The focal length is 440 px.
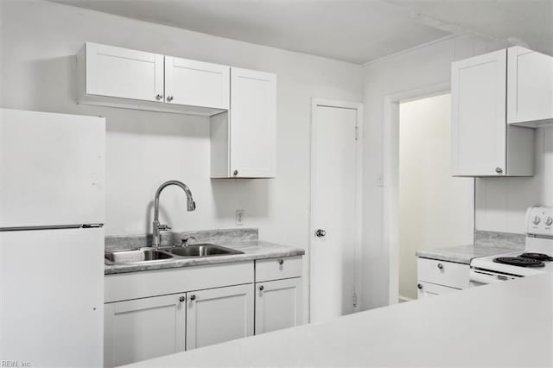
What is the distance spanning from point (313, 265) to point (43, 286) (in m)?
2.30

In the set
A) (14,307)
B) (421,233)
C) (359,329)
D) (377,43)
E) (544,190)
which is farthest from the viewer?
(421,233)

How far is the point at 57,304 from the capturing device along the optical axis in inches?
82.7

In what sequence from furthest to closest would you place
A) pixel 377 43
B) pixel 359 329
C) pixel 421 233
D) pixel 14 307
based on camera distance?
pixel 421 233
pixel 377 43
pixel 14 307
pixel 359 329

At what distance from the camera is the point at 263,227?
3.61 meters

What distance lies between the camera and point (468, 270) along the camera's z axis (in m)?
2.60

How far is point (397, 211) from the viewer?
3902 millimetres

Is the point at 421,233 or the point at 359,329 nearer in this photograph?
the point at 359,329

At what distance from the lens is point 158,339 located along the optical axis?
2496 millimetres

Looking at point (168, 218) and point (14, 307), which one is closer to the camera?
point (14, 307)

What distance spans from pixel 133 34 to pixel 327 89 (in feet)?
5.66

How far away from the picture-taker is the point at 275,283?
293cm

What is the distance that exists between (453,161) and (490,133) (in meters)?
0.31

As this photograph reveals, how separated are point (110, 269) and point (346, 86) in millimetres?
2674

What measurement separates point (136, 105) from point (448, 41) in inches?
93.2

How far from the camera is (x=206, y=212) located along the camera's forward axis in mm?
3330

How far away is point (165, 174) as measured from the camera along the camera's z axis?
317 centimetres

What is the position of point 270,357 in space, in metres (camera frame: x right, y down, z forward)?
(-0.01, 0.26, 0.66)

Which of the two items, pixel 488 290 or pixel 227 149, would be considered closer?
pixel 488 290

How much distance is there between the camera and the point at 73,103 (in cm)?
284

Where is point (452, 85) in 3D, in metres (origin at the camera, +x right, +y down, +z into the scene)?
(1.20, -0.68, 3.00)

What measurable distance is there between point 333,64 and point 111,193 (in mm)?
2247

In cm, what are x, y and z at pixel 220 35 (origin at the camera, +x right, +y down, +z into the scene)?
(-43, -114, 336)
